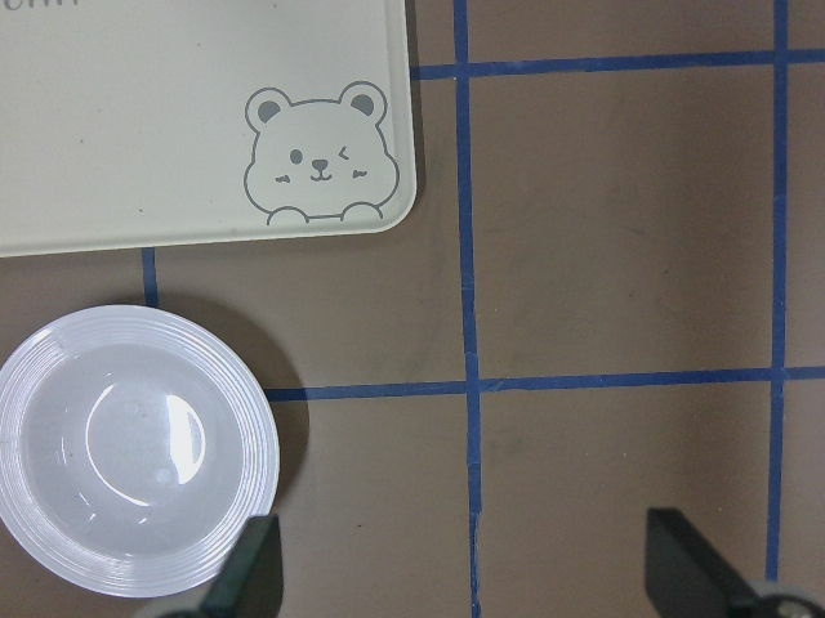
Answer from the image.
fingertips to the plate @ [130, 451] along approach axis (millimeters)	303
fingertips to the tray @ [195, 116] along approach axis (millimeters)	305
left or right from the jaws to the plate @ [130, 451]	left
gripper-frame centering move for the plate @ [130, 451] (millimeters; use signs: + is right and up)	-237, -89
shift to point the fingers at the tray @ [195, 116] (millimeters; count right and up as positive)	-176, 168
